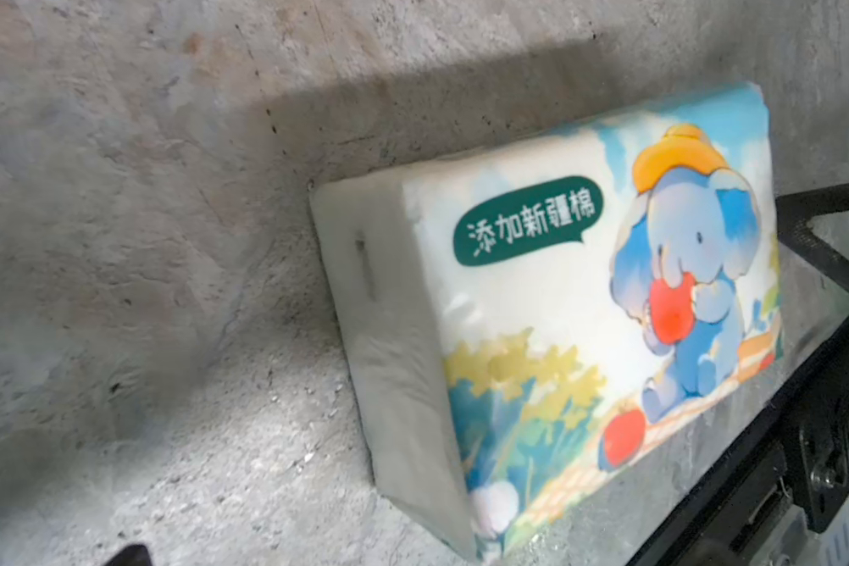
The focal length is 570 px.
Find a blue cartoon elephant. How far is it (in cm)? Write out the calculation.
Position in the image: (690, 233)
Endpoints: (658, 420), (704, 137)
Apparent size = √((704 - 658)² + (420 - 137)²) = 287 px
Physical size ≈ 8.1 cm
Distance = focal length · physical size / apparent size = 570 · 8.1 / 287 = 16.1 cm
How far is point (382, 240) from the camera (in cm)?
13.8
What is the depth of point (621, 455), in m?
0.159
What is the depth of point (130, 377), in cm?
14.0
